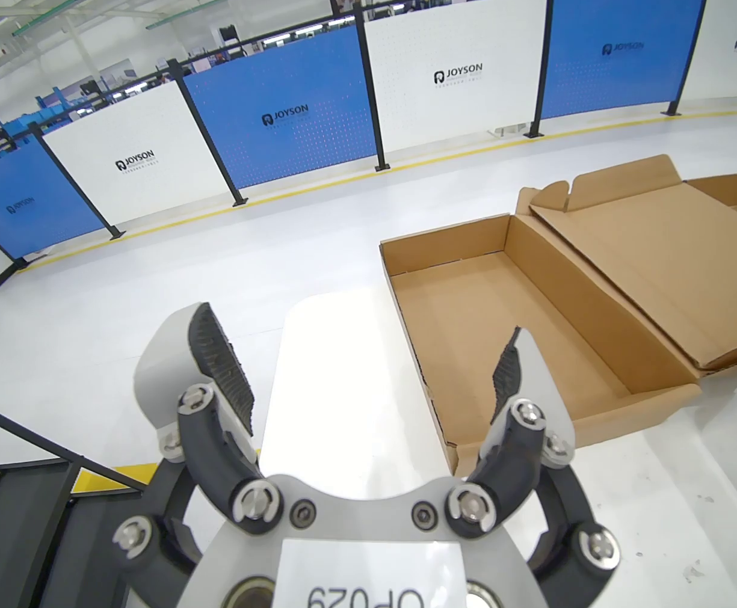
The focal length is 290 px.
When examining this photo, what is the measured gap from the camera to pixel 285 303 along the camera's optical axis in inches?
63.41

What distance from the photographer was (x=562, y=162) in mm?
2235

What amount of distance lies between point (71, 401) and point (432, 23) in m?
3.39

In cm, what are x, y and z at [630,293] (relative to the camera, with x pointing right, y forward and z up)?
(27.4, 29.6, 1.1)

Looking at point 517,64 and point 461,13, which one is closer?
point 461,13

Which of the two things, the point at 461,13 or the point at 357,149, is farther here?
the point at 357,149

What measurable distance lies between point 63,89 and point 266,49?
2.82 metres

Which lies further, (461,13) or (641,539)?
(461,13)

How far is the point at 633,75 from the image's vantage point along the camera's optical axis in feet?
7.95

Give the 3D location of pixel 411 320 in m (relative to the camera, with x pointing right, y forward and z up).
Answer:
(0.061, 0.409, -0.023)

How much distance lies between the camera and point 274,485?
6.1 cm

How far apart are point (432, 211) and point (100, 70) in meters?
4.04

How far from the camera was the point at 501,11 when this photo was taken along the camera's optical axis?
205.8 centimetres

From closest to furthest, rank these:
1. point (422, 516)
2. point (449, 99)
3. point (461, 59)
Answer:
1. point (422, 516)
2. point (461, 59)
3. point (449, 99)

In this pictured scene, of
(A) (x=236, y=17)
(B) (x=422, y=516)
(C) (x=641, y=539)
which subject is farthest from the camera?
(A) (x=236, y=17)

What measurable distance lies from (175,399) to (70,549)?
1.36 metres

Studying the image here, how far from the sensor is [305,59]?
7.269 feet

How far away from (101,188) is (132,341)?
6.474 feet

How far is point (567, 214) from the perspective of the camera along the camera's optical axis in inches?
18.13

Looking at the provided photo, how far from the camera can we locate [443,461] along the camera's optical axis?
0.28m

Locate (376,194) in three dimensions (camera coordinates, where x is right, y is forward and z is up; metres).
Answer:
(0.064, 2.378, 0.894)

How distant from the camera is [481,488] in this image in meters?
0.06

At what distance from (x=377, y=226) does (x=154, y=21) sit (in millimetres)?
3482
